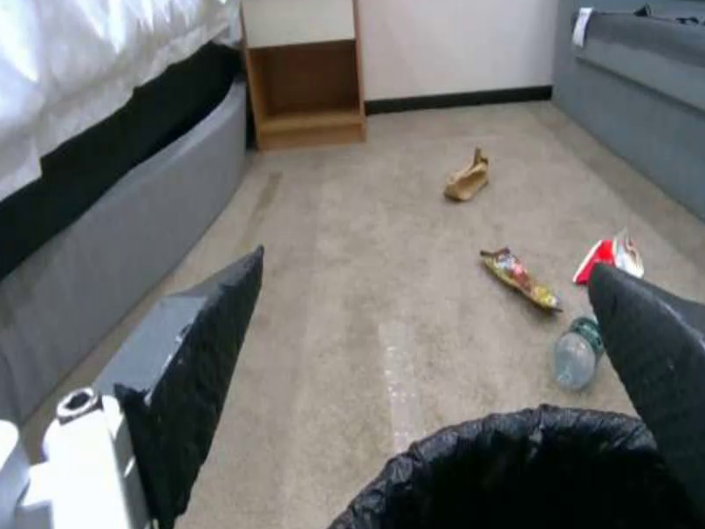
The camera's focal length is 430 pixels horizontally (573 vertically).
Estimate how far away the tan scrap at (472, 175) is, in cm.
125.1
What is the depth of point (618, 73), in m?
1.280
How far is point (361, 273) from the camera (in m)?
0.914
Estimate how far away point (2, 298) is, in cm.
58.2
